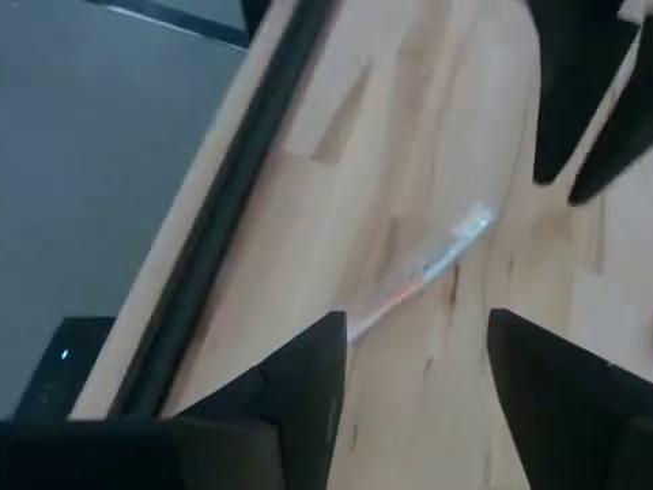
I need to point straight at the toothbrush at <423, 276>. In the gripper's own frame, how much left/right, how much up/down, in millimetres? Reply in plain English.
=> The alignment correction needed for the toothbrush at <423, 276> in the gripper's frame is 17 mm to the right and 61 mm down.
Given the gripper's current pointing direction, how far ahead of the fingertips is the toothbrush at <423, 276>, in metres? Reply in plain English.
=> The remaining forward travel before the fingers are even with the toothbrush at <423, 276> is 0.17 m.
